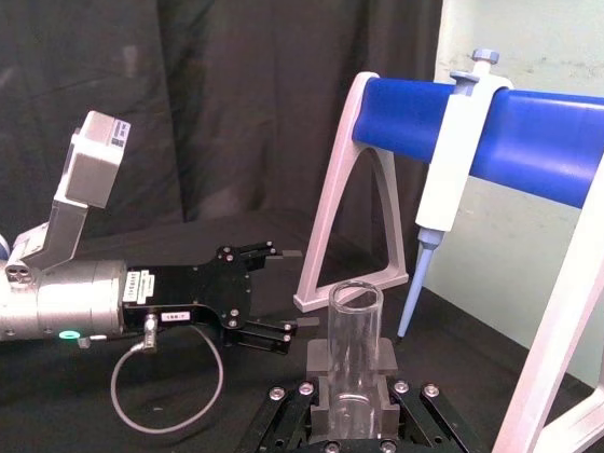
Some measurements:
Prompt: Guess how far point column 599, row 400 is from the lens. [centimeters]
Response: 36.5cm

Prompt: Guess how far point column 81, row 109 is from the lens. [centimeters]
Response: 63.3cm

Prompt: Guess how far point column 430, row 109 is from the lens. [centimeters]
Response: 37.0cm

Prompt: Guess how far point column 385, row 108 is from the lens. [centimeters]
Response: 42.2cm

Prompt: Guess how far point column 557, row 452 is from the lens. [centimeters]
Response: 33.1cm

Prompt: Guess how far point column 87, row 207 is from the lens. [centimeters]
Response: 25.7cm

